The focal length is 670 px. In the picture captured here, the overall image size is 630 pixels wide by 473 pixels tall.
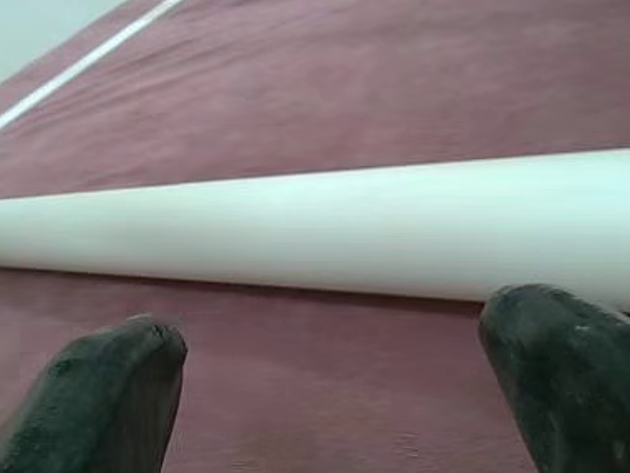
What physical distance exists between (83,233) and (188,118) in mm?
174

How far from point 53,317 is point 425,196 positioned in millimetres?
156

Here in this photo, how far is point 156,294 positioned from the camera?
0.805ft

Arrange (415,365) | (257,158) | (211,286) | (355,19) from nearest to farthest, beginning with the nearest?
(415,365) → (211,286) → (257,158) → (355,19)

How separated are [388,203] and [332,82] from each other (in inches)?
8.57

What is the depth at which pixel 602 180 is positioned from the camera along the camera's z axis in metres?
0.157

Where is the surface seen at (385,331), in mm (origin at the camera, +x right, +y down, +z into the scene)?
(21, 28, 196)

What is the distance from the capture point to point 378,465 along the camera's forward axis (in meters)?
0.157

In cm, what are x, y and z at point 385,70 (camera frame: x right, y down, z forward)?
(3.7, -8.9, 37.1)

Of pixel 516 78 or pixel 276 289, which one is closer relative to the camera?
pixel 276 289

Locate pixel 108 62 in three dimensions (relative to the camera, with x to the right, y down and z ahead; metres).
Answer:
(-0.182, -0.152, 0.595)

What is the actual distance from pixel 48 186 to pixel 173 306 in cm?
18.3

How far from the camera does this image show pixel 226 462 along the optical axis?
169 millimetres

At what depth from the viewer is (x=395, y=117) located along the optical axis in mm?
318

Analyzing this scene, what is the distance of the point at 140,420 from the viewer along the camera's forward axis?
0.252ft

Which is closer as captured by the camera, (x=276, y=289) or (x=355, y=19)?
(x=276, y=289)

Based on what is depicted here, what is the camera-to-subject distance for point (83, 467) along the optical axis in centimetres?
6.1

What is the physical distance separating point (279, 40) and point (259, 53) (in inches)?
0.83

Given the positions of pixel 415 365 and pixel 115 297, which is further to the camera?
pixel 115 297

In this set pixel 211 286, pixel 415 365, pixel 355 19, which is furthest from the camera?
pixel 355 19

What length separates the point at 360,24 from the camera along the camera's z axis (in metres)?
0.455

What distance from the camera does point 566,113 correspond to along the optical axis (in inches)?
10.63

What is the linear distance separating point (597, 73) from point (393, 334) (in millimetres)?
163
